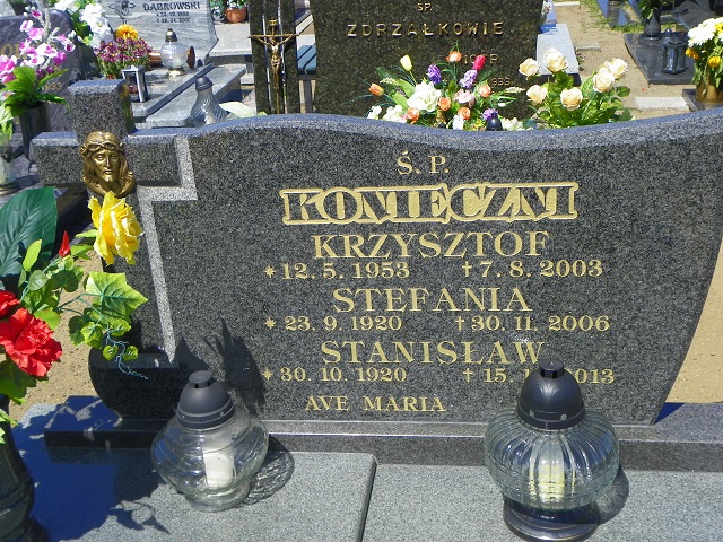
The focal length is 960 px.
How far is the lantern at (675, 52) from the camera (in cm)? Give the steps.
Edges: (675, 31), (673, 74)
Actual span ~ 24.4 cm
Span in the image = sqrt((675 - 673)**2 + (74 - 31)**2) = 43 px
Distance from the camera = focal length * actual span / span in the image = 960 * 24.4 / 43 = 544.7 cm
